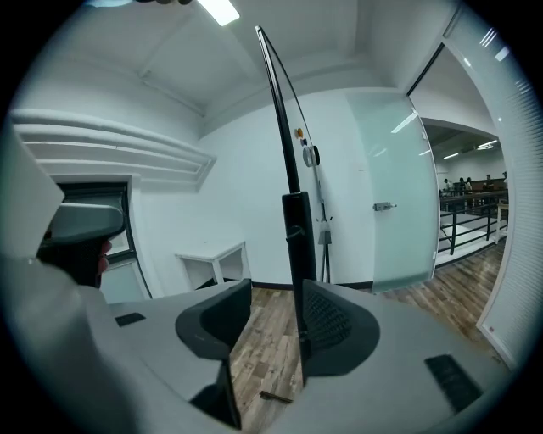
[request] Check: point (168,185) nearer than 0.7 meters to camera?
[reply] No.
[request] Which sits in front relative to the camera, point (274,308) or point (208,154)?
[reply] point (274,308)
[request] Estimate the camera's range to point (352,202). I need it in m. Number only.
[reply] 1.19
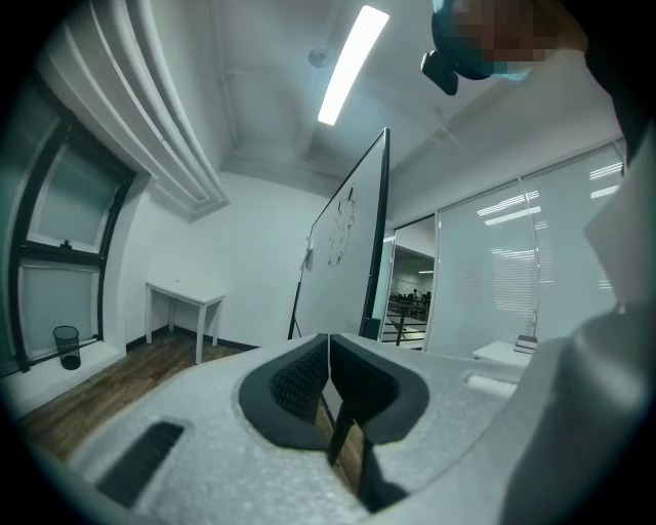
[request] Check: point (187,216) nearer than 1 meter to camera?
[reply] No.
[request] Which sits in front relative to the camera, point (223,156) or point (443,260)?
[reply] point (443,260)
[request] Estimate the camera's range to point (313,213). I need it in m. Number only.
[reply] 2.32
